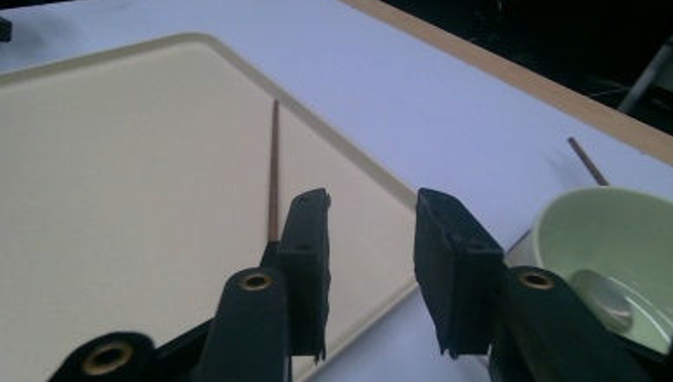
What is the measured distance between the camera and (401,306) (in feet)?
0.732

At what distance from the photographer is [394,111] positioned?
14.38 inches

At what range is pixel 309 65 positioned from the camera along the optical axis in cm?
41.8

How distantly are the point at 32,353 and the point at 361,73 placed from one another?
0.355 meters

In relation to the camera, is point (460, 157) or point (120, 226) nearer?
point (120, 226)

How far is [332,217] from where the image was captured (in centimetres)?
26.3

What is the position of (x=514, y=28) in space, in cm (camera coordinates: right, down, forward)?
(86.1, -78.5, 181.5)

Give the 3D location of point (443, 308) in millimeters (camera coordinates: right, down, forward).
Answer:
(23, 25, 80)

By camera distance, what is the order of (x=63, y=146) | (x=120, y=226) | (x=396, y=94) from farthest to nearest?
(x=396, y=94) > (x=63, y=146) > (x=120, y=226)

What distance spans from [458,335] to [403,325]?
0.147m

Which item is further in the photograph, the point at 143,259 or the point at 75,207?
the point at 75,207

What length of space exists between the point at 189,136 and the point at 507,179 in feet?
0.871

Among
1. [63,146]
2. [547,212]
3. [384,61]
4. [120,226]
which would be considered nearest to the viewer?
[547,212]

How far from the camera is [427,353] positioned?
20.5 cm

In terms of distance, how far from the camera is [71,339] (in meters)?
0.197

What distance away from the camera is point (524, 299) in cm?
6.3

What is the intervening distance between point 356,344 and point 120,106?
0.956 ft

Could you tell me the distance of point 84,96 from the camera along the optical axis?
13.66 inches

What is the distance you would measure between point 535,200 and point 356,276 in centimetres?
16.4

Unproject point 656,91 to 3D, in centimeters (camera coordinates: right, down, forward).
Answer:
(117.7, -36.7, 137.0)

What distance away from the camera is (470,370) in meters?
0.200

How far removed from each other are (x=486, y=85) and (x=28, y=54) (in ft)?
1.603

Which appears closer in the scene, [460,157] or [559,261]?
[559,261]
